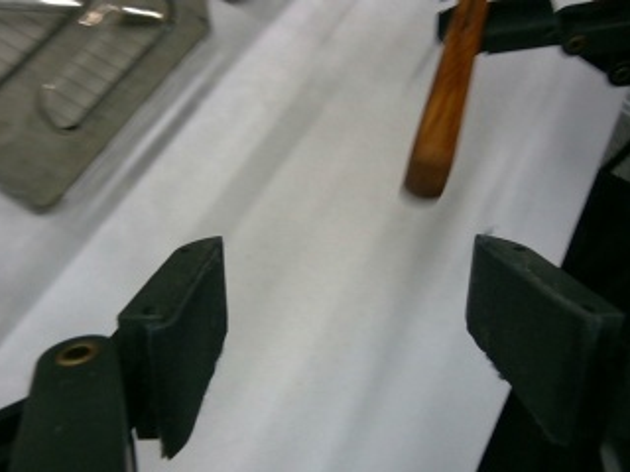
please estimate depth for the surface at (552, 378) Approximately 7.4 cm.
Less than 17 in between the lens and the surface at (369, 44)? yes
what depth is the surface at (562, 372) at Around 7.1 cm.
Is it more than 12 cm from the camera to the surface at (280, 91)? yes
